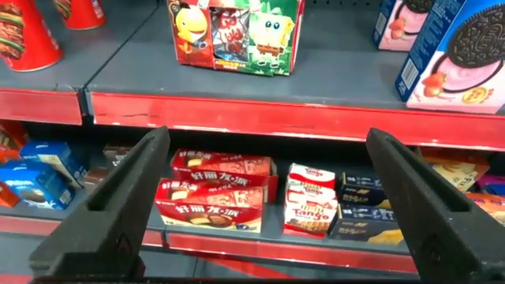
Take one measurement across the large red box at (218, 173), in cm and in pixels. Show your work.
Physical span ≈ 25.7 cm
Opposite edges: (173, 169), (277, 180)
Span in the image = √((277 − 173)² + (180 − 169)²) = 105 px
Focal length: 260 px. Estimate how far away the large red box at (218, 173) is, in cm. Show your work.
Depth = focal length × physical span / span in the image = 260 × 25.7 / 105 = 63.6 cm
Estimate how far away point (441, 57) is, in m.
0.258
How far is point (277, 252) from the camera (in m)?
0.664
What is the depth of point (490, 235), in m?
0.069
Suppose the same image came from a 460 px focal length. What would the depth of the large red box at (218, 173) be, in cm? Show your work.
Depth = focal length × physical span / span in the image = 460 × 25.7 / 105 = 112.6 cm
